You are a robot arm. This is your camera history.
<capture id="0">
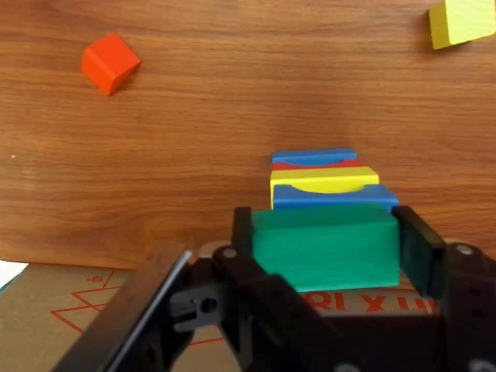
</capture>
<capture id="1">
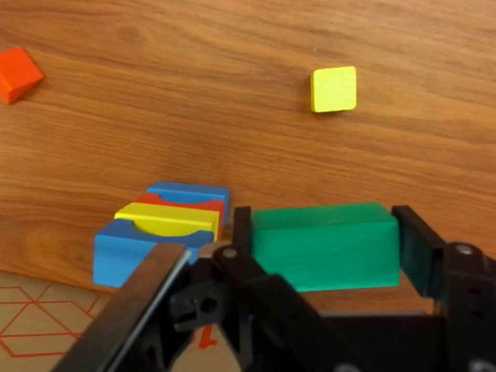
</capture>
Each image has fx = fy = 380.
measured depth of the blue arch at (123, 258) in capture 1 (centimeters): 20.6
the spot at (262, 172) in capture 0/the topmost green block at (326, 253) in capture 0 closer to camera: topmost green block at (326, 253) in capture 0
